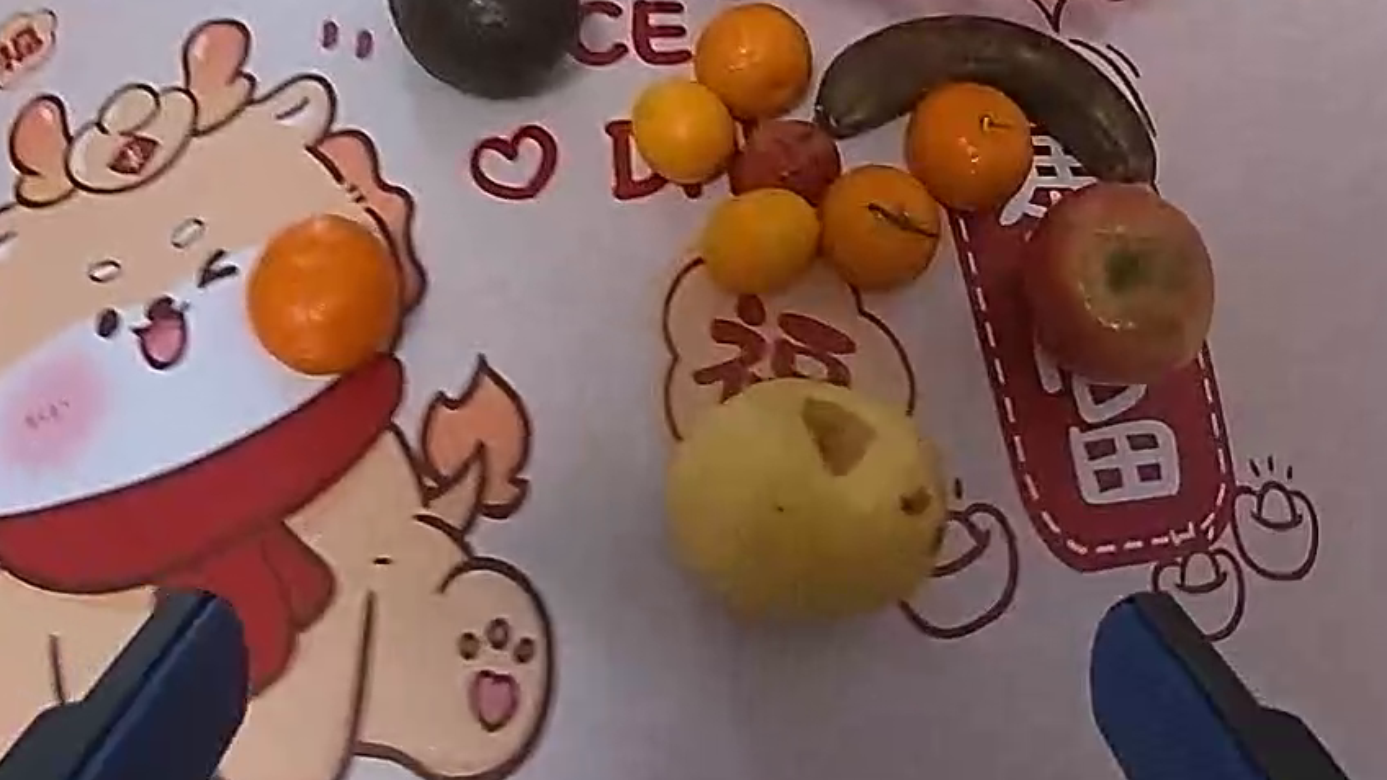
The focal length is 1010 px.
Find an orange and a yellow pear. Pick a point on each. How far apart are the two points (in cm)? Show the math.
Orange: at (323, 295), depth: about 27.0 cm
Yellow pear: at (805, 502), depth: about 23.4 cm
Difference in the image plane: about 13.8 cm
Depth difference = 27.0 - 23.4 = 3.6 cm
Total distance = sqrt(difference in the image plane^2 + depth difference^2) = sqrt(13.8^2 + 3.6^2) = 14.3 cm
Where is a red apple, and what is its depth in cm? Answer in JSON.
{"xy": [1122, 288], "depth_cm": 28.1}
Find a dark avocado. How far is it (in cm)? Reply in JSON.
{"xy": [486, 7], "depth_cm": 30.0}
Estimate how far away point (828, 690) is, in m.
0.271
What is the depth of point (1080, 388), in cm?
32.0
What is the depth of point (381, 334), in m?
0.284
